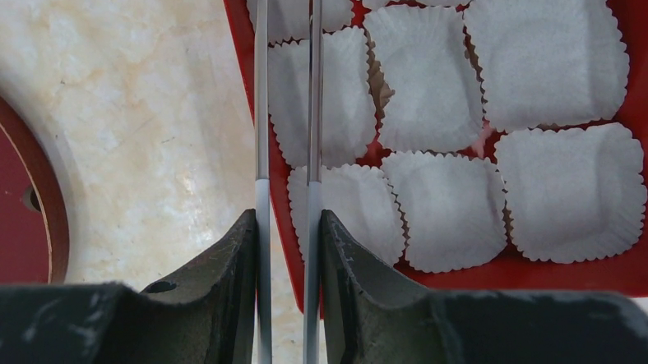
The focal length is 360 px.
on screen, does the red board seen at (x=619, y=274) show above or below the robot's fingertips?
Below.
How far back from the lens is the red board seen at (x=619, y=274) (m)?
0.190 m.
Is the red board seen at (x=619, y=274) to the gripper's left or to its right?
Right.
